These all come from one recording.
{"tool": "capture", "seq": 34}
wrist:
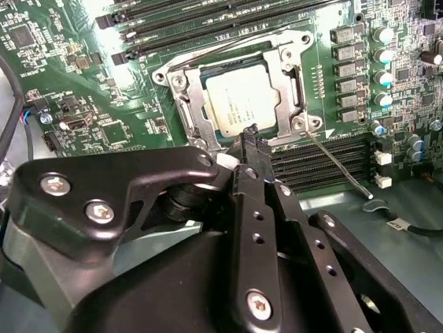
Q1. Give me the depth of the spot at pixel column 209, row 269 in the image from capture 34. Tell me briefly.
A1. Depth: 7.6 centimetres.

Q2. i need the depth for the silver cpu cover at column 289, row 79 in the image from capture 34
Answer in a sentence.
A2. I'd estimate 19.3 centimetres.

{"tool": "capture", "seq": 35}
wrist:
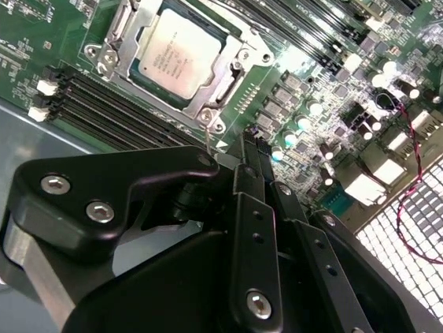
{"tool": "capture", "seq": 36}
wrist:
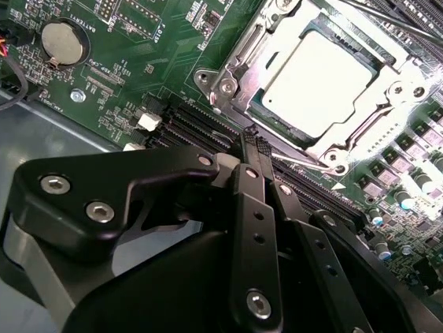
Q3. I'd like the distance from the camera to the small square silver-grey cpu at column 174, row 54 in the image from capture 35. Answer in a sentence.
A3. It's about 18.8 centimetres away.

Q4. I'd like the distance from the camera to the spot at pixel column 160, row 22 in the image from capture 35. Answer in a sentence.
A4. Its depth is about 18.0 centimetres.

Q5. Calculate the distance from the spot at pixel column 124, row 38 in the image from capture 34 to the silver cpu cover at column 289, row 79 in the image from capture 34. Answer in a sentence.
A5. It comes to 10.4 centimetres.

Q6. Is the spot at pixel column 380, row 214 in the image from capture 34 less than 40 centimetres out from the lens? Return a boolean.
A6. True

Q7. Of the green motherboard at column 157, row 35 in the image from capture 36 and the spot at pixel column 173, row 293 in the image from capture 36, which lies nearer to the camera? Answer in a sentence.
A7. The spot at pixel column 173, row 293 in the image from capture 36 sits closer.

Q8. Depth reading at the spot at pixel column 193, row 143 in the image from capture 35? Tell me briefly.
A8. Roughly 22.3 centimetres from the viewpoint.

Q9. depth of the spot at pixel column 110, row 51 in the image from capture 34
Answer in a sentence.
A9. It's 19.5 centimetres away.

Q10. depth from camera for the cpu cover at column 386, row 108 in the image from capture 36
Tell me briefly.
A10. Roughly 15.7 centimetres.

